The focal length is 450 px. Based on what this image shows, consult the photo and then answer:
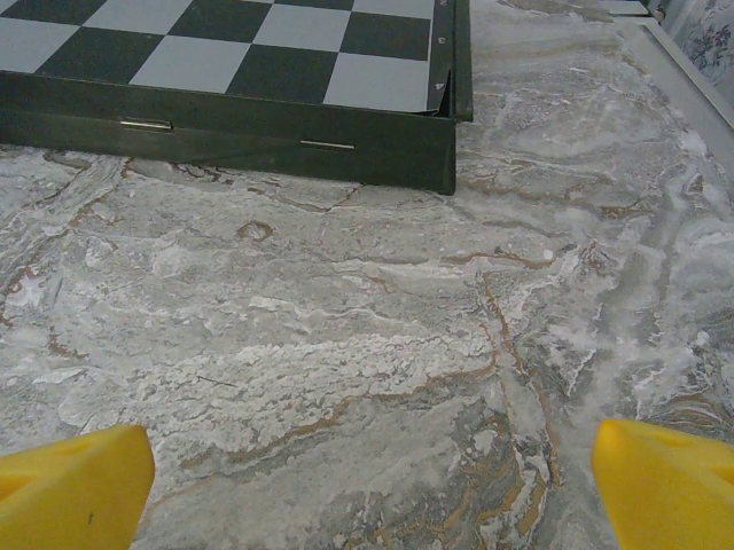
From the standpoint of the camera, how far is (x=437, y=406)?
0.490 ft

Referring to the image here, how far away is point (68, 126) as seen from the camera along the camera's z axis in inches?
7.83

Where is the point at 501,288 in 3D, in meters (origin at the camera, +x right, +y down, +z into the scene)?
(0.053, 0.005, 0.179)

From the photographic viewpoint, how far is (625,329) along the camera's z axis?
0.558ft

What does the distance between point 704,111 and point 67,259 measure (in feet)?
1.20

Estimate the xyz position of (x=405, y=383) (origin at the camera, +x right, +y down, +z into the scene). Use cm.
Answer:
(1.3, 3.7, 15.3)

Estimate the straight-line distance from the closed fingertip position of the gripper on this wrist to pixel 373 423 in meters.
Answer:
0.05

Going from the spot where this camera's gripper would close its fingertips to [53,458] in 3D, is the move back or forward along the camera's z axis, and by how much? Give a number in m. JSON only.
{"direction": "back", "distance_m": 0.017}

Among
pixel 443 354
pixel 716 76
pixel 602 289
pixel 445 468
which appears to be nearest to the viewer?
pixel 445 468

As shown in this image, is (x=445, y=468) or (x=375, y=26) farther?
(x=375, y=26)

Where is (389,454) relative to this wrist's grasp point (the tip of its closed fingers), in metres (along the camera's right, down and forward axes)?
(0.005, 0.021, 0.046)

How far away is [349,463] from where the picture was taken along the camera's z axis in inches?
5.41

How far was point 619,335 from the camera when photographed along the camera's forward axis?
168 mm

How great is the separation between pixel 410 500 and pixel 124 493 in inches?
3.13

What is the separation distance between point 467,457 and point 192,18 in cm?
22.5

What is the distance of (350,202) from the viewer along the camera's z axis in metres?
0.20

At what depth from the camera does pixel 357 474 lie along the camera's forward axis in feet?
0.45

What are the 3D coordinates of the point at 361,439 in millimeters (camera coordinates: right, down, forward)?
(-2, 52, 142)

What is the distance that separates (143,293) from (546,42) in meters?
0.29

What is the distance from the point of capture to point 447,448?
14.2 centimetres

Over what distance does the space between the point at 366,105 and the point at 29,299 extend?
148 millimetres

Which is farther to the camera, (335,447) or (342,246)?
(342,246)

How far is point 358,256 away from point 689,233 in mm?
151

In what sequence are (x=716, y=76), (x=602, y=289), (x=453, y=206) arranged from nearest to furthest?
(x=602, y=289) < (x=453, y=206) < (x=716, y=76)

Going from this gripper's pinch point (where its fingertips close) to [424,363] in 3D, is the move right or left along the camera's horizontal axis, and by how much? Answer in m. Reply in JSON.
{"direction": "right", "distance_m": 0.019}

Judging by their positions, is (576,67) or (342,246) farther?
(576,67)

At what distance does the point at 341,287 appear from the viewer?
17.5cm
